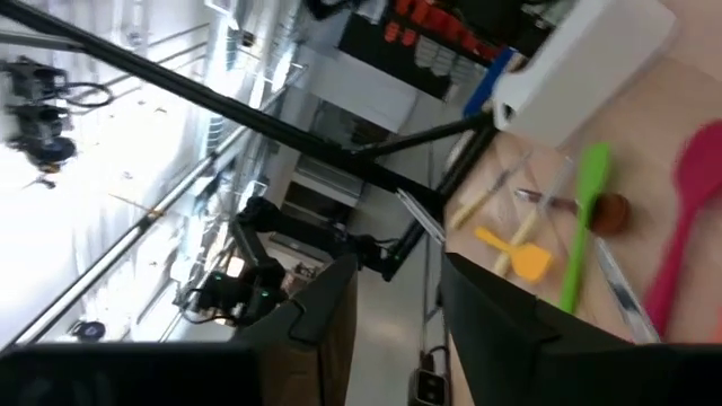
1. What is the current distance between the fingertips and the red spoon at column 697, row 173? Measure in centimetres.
28.8 cm.
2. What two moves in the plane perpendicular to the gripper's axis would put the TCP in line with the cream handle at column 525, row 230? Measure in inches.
Right: 7.5 in, then down: 5.2 in.
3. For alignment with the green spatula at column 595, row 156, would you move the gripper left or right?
Right.
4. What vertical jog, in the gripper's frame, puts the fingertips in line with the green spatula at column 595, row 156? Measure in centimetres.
Down: 2.7 cm.
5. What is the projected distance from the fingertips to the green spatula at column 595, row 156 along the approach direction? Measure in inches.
10.7 in.
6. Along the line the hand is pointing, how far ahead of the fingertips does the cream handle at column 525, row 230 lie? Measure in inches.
12.5 in.
